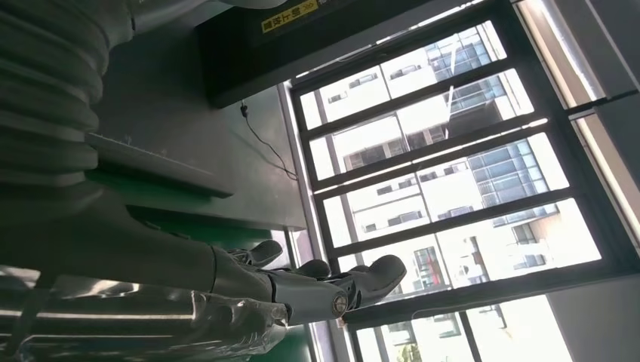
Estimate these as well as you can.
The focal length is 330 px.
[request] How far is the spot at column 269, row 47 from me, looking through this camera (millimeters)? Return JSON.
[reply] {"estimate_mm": 502}
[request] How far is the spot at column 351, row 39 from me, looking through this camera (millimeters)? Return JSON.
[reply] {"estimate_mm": 465}
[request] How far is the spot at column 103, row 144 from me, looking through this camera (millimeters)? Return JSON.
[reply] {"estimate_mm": 316}
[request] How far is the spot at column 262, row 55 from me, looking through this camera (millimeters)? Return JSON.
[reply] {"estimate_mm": 504}
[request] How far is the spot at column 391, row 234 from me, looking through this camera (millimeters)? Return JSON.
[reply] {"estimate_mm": 2851}
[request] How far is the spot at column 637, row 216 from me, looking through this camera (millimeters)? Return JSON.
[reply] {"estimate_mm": 2118}
